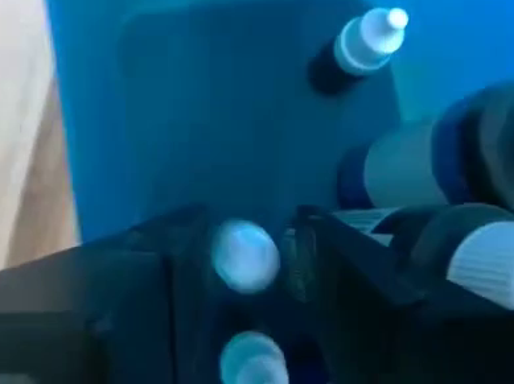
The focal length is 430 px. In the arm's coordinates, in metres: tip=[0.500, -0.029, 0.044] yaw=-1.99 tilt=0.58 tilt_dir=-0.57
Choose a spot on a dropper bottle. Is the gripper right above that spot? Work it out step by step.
Dropper bottle: pixel (246, 255)
Where the gripper would land: (234, 225)
Offset right in the image ≈ 0.001 m
Offset up in the image ≈ -0.009 m
Image right, in the arm's axes = (cos(yaw), sin(yaw)) = (cos(-1.99), sin(-1.99)) = (-0.407, -0.913)
Image up, in the arm's axes = (-sin(yaw), cos(yaw)) = (0.913, -0.407)
Move = offset right × image right + offset up × image up = 0.001 × (-0.407, -0.913) + (-0.009) × (0.913, -0.407) = (-0.009, 0.003) m
Target = tip + move = (0.500, -0.029) + (-0.009, 0.003) = (0.491, -0.026) m
Length of the move = √((-0.009)² + 0.003²) = 0.009 m
Lined up (within 0.02 m)? 0.009 < 0.02, so yes
